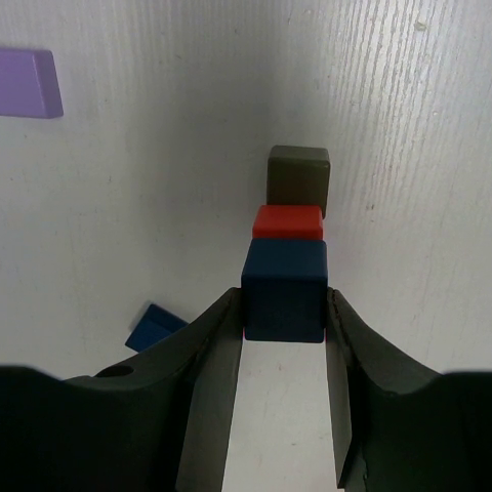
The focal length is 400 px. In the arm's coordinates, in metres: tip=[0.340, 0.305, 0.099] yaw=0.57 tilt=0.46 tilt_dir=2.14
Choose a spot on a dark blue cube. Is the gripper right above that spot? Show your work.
Dark blue cube: pixel (285, 271)
Where the gripper would land: (285, 296)
Gap right in the image: about 0.000 m
Gap up in the image: about 0.012 m
Image right, in the arm's axes = (cos(yaw), sin(yaw)) = (cos(0.57), sin(0.57)) = (0.842, 0.540)
Image up, in the arm's axes = (-sin(yaw), cos(yaw)) = (-0.540, 0.842)
Move = gap right * image right + gap up * image up = 0.000 * (0.842, 0.540) + 0.012 * (-0.540, 0.842) = (-0.006, 0.010) m
Target = tip + move = (0.340, 0.305) + (-0.006, 0.010) = (0.334, 0.315) m
Length of the move = sqrt((-0.006)^2 + 0.010^2) = 0.012 m
Lined up (within 0.02 m)? 0.012 < 0.02, so yes
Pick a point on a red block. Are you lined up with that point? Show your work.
Red block: pixel (278, 220)
Where the gripper would land: (285, 296)
Gap right in the image: about -0.004 m
Gap up in the image: about 0.017 m
Image right, in the arm's axes = (cos(yaw), sin(yaw)) = (cos(0.57), sin(0.57)) = (0.842, 0.540)
Image up, in the arm's axes = (-sin(yaw), cos(yaw)) = (-0.540, 0.842)
Move = gap right * image right + gap up * image up = -0.004 * (0.842, 0.540) + 0.017 * (-0.540, 0.842) = (-0.013, 0.012) m
Target = tip + move = (0.340, 0.305) + (-0.013, 0.012) = (0.327, 0.317) m
Length of the move = sqrt((-0.013)^2 + 0.012^2) = 0.018 m
Lined up (within 0.02 m)? 0.018 < 0.02, so yes
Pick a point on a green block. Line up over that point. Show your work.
Green block: pixel (298, 169)
Where the gripper would land: (285, 296)
Gap right in the image: about 0.005 m
Gap up in the image: about 0.035 m
Image right, in the arm's axes = (cos(yaw), sin(yaw)) = (cos(0.57), sin(0.57)) = (0.842, 0.540)
Image up, in the arm's axes = (-sin(yaw), cos(yaw)) = (-0.540, 0.842)
Move = gap right * image right + gap up * image up = 0.005 * (0.842, 0.540) + 0.035 * (-0.540, 0.842) = (-0.015, 0.032) m
Target = tip + move = (0.340, 0.305) + (-0.015, 0.032) = (0.325, 0.337) m
Length of the move = sqrt((-0.015)^2 + 0.032^2) = 0.035 m
Lined up before the move (within 0.02 m)? 0.035 >= 0.02, so no
